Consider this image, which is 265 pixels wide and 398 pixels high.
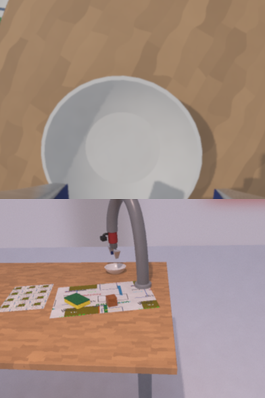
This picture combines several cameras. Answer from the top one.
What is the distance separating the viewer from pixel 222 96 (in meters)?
0.198

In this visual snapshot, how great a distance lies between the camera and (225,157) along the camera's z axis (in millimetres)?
200

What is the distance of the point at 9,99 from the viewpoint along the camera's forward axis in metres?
0.202

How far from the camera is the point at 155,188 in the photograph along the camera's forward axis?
18.9 centimetres

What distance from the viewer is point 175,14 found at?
196 mm

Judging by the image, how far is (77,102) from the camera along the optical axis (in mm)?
173

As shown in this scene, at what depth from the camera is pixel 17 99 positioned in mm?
202

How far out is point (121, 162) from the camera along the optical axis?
0.198m

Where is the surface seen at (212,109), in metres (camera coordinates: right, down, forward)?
(0.077, 0.009, 0.199)

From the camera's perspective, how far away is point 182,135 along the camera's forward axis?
0.578ft
